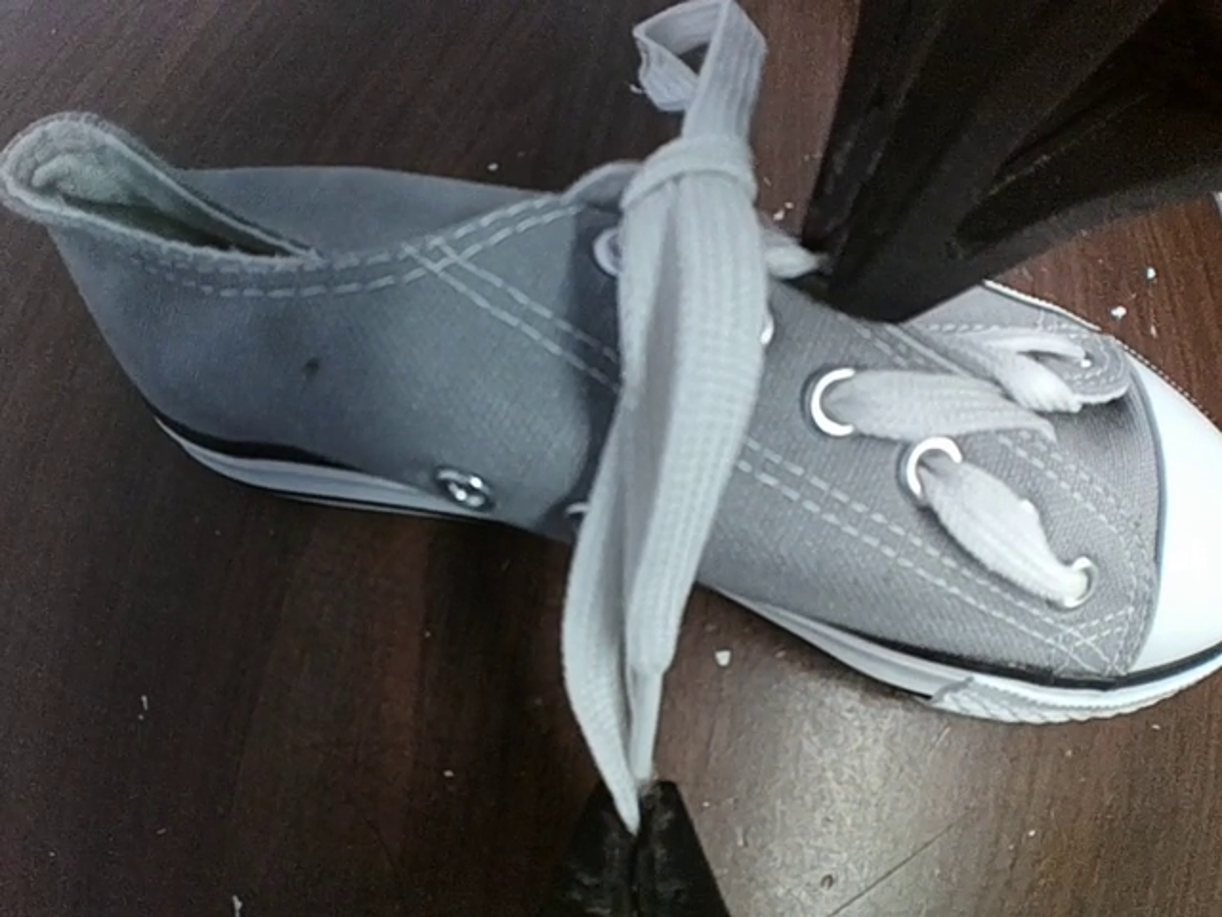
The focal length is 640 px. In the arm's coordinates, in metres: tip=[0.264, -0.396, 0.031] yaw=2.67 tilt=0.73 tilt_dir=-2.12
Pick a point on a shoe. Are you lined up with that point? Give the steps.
Shoe: at (965, 495)
Going straight down, the gripper lands at: (634, 811)
Offset right in the image ≈ 0.042 m
Offset up in the image ≈ 0.044 m
Image right, in the arm's axes = (cos(yaw), sin(yaw)) = (cos(2.67), sin(2.67)) = (-0.891, 0.454)
Image up, in the arm's axes = (-sin(yaw), cos(yaw)) = (-0.454, -0.891)
Move = offset right × image right + offset up × image up = 0.042 × (-0.891, 0.454) + 0.044 × (-0.454, -0.891) = (-0.057, -0.020) m
Goal = tip + move = (0.264, -0.396) + (-0.057, -0.020) = (0.207, -0.416) m
Distance to move = √((-0.057)² + (-0.020)²) = 0.060 m
Lined up (within 0.02 m)? 0.060 ≥ 0.02, so no
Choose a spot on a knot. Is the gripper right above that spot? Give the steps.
Knot: at (722, 157)
Going straight down, the gripper lands at: (634, 811)
Offset right in the image ≈ 0.007 m
Offset up in the image ≈ 0.079 m
Image right, in the arm's axes = (cos(yaw), sin(yaw)) = (cos(2.67), sin(2.67)) = (-0.891, 0.454)
Image up, in the arm's axes = (-sin(yaw), cos(yaw)) = (-0.454, -0.891)
Move = offset right × image right + offset up × image up = 0.007 × (-0.891, 0.454) + 0.079 × (-0.454, -0.891) = (-0.042, -0.067) m
Goal = tip + move = (0.264, -0.396) + (-0.042, -0.067) = (0.222, -0.463) m
Distance to move = √((-0.042)² + (-0.067)²) = 0.079 m
Lined up (within 0.02 m)? 0.079 ≥ 0.02, so no
